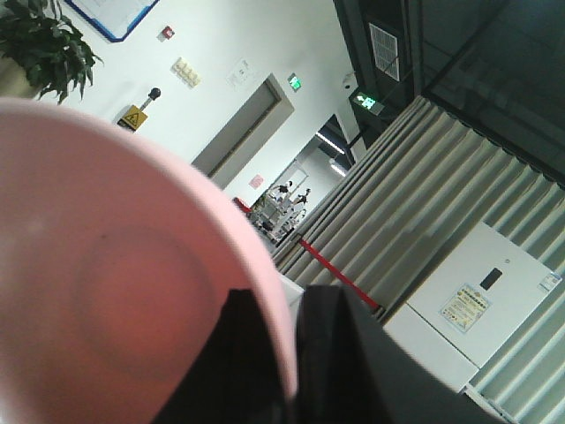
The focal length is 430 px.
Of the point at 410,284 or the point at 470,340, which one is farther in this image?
the point at 410,284

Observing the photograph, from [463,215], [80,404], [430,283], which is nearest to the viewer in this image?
[80,404]

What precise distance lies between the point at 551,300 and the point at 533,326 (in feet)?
0.771

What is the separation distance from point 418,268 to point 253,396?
3.860 m

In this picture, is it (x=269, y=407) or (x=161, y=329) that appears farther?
(x=161, y=329)

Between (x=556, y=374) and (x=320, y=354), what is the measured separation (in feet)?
12.674

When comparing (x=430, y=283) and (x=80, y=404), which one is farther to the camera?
(x=430, y=283)

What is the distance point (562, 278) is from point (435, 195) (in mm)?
1114

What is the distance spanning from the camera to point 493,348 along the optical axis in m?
2.676

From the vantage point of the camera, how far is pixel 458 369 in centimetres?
272.2

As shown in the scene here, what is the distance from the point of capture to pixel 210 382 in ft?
0.261

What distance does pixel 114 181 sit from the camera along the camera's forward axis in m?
0.136

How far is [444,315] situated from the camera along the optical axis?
2835mm

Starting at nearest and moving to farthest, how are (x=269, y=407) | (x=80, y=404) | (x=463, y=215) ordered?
(x=269, y=407)
(x=80, y=404)
(x=463, y=215)

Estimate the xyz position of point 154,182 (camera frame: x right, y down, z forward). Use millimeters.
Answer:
(-39, -6, 136)

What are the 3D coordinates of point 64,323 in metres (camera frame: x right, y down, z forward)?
(-0.076, 0.043, 0.155)

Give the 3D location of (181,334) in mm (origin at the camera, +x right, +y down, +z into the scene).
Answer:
(-35, 47, 154)

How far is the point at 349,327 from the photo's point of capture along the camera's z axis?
9.4 cm

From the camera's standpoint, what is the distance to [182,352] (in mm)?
154

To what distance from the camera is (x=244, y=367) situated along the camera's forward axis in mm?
85

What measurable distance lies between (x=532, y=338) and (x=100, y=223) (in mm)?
3847

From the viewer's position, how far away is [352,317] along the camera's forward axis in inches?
3.72

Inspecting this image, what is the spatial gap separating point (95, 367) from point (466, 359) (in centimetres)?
298.2
